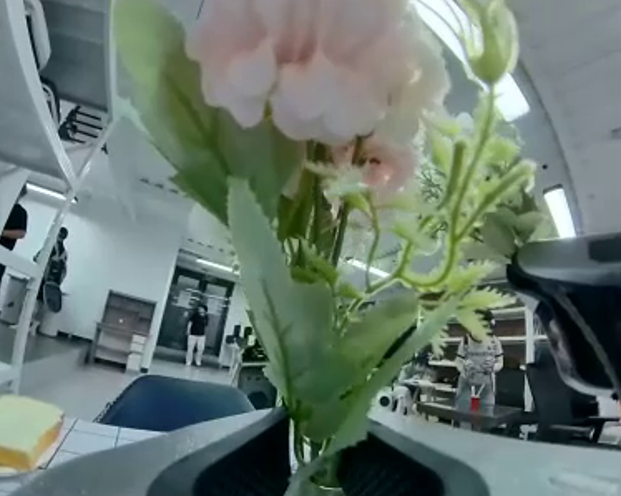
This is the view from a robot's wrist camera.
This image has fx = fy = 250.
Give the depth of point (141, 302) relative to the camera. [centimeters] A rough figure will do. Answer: Looks like 399 centimeters.
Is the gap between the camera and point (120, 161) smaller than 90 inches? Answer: No.
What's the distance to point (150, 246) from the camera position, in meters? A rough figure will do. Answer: Looks like 4.34 meters.
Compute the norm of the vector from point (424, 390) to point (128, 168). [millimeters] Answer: Roughly 5318 millimeters in a straight line.
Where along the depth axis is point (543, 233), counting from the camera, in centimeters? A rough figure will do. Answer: I'd estimate 16 centimeters.
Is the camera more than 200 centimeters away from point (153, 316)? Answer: Yes.
